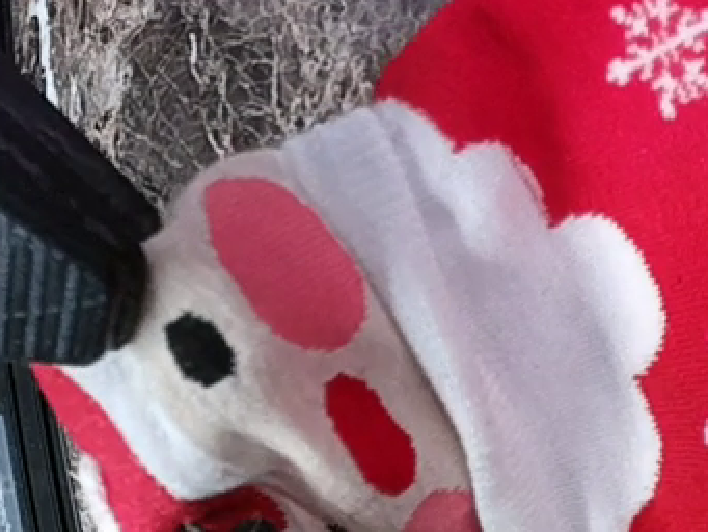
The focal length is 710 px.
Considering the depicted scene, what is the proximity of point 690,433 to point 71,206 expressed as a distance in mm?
74

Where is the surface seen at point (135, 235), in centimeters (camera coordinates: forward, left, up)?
(6.6, 2.1, 0.3)

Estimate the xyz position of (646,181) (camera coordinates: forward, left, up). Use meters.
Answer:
(0.080, -0.035, 0.010)

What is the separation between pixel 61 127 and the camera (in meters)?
0.065

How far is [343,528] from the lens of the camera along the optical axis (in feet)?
0.276

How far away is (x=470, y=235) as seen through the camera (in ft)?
0.272

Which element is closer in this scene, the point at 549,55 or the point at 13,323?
the point at 13,323

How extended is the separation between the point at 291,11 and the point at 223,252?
91 mm

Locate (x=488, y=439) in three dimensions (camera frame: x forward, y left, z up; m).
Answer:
(0.081, -0.016, -0.020)

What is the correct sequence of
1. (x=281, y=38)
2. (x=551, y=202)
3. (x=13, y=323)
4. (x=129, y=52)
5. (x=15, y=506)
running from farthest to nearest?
1. (x=15, y=506)
2. (x=129, y=52)
3. (x=281, y=38)
4. (x=551, y=202)
5. (x=13, y=323)

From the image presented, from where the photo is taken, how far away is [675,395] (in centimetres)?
8.0

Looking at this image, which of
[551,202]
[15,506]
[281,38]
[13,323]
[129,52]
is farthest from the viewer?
[15,506]

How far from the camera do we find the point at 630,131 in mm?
81

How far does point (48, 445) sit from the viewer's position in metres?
0.233

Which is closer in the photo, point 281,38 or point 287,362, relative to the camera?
point 287,362

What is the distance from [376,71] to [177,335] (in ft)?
0.252

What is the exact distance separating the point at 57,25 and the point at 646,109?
0.218 m

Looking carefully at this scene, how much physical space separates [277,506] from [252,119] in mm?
96

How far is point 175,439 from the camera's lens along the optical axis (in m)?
0.070

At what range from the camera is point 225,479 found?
7.2 cm

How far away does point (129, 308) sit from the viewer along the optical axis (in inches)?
2.59
